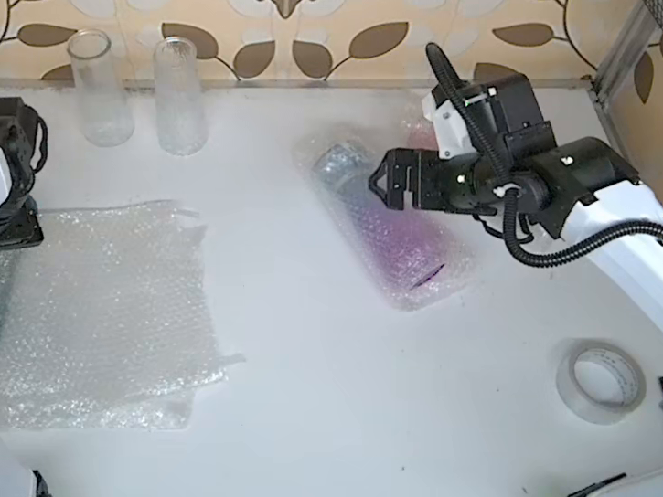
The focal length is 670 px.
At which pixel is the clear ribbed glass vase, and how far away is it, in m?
(183, 126), 1.149 m
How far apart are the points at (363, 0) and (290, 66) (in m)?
0.18
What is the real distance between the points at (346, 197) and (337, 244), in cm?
8.3
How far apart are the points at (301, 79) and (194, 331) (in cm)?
54.2
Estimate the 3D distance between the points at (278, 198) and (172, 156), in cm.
19.8
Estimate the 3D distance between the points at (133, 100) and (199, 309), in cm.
44.1
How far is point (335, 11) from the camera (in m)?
1.15
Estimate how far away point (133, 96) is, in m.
1.22
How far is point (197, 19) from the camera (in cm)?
115.6
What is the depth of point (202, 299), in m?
0.96
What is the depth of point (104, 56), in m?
1.01
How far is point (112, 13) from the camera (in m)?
1.15
